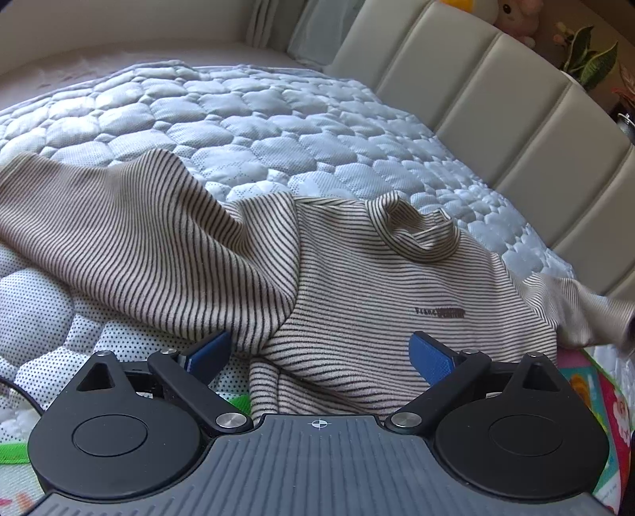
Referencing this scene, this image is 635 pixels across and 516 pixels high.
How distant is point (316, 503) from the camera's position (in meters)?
0.04

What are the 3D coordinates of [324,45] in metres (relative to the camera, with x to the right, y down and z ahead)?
(0.027, -0.991, 1.104)

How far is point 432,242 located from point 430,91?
49.9 cm

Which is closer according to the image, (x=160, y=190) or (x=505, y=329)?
(x=160, y=190)

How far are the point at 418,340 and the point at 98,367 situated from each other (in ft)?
0.42

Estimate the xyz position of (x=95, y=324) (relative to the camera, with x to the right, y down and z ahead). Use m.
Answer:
(-0.132, 0.037, 0.137)

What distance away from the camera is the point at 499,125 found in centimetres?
48.6

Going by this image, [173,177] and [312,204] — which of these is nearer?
[173,177]

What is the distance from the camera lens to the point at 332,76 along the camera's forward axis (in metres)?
0.70

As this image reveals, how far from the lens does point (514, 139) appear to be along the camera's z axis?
18.67 inches

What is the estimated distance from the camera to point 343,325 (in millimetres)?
176

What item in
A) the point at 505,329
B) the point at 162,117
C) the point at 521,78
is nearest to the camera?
the point at 505,329

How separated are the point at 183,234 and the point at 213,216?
26mm

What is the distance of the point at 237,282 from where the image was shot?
6.16 inches

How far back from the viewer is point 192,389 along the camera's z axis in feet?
0.24

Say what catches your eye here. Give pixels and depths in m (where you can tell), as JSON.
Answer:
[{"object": "colourful printed mat", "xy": [607, 417]}, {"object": "plant", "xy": [591, 60]}, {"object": "pale blue quilted mattress cover", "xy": [278, 131], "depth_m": 0.336}, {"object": "padded beige headboard", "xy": [515, 119], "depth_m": 0.457}]

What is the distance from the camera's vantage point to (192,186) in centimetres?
16.5

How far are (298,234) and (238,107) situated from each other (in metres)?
0.26
